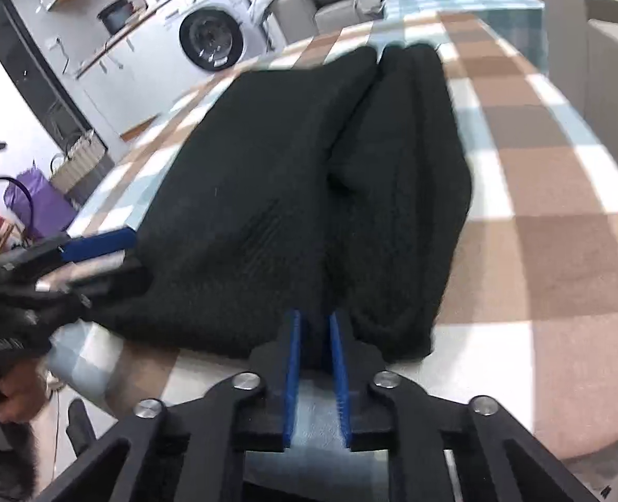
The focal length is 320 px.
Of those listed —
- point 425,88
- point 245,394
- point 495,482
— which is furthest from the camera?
point 425,88

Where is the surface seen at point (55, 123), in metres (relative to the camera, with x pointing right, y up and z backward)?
(-2.330, 1.151, -2.102)

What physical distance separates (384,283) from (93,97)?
287.2 centimetres

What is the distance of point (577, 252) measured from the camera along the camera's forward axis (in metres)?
0.11

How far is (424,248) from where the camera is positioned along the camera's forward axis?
0.13m

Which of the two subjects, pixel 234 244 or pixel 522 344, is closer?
pixel 522 344

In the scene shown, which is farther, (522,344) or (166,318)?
(166,318)

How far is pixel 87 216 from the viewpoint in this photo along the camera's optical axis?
1.260 ft

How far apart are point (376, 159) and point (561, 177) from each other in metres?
0.11

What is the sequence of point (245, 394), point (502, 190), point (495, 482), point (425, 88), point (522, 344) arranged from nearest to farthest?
point (495, 482), point (245, 394), point (522, 344), point (502, 190), point (425, 88)

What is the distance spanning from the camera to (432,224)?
0.14 meters

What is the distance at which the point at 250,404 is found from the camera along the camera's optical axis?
0.07 m

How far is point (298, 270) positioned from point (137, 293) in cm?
10.5

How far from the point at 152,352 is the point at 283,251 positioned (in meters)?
0.11

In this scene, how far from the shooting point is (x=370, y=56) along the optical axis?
248mm

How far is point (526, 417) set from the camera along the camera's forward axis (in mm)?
85

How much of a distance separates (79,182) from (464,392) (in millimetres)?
1655

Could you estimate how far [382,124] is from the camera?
0.606 ft

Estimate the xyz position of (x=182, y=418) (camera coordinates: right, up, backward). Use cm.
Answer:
(-3.1, -4.1, -6.7)

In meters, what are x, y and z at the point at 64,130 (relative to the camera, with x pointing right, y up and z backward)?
(-2.262, 1.092, -2.188)

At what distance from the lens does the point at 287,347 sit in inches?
3.67

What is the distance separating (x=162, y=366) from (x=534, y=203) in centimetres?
22.3
